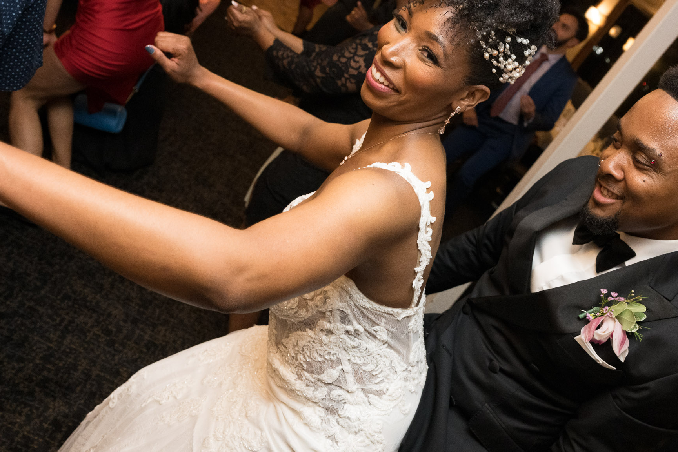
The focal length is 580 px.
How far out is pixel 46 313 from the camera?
2508mm

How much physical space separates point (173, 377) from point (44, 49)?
6.03ft

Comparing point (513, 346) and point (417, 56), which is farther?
point (513, 346)

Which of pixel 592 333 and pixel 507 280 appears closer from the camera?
pixel 592 333

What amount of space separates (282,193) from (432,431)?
119 cm

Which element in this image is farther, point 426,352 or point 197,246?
point 426,352

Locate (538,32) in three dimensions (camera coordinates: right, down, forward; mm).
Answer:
(421, -406, 1189)

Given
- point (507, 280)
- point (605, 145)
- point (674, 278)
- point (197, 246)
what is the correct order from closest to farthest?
point (197, 246) → point (674, 278) → point (507, 280) → point (605, 145)

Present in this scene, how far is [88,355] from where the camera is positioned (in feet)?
8.01

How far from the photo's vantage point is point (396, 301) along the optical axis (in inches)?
48.3

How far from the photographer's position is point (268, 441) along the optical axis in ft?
4.23

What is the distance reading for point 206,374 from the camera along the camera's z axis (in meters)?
1.53

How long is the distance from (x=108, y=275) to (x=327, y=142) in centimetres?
162

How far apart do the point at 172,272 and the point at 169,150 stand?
3150mm

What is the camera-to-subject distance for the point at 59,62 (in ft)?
8.64

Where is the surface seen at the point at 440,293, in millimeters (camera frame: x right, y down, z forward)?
(543, 360, 3042)

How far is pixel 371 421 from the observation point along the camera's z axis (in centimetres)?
133

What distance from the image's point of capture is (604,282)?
142 cm

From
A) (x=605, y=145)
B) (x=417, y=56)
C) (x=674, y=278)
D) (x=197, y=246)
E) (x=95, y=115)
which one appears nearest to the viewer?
(x=197, y=246)

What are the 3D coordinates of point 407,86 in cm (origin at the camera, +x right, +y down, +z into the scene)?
(14, -28, 117)

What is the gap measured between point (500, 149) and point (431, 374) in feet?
9.79

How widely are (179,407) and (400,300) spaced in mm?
626

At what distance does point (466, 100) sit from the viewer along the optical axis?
1.23m
